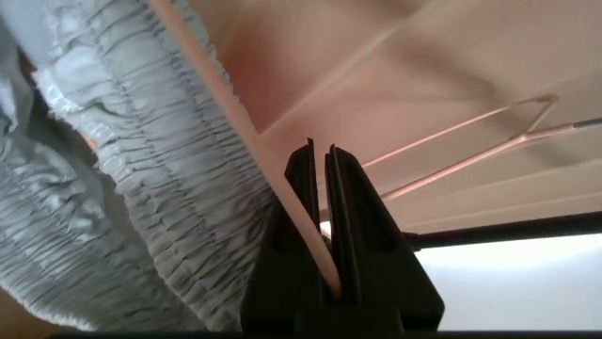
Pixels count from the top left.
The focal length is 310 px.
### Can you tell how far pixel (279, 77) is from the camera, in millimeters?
477 millimeters

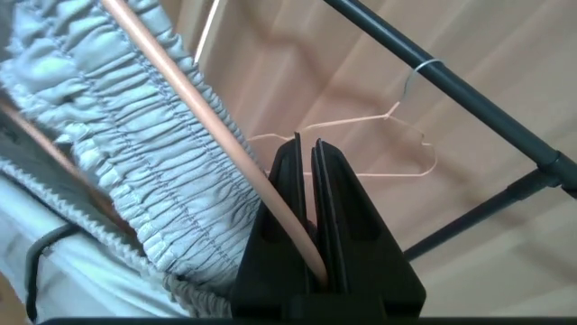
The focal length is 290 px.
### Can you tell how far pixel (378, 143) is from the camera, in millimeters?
660 millimeters

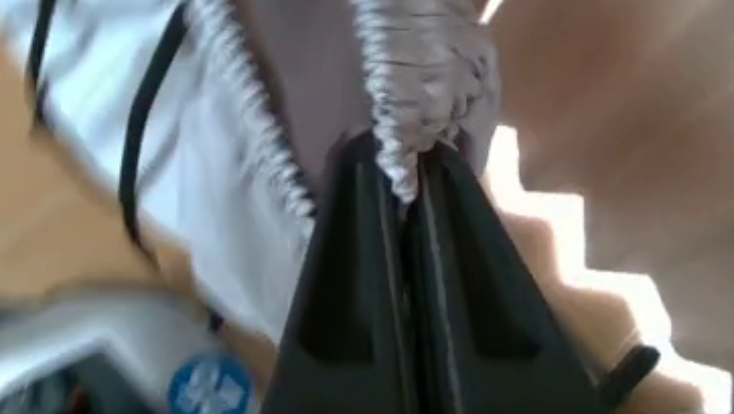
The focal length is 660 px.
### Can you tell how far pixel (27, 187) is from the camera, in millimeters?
1112 millimeters

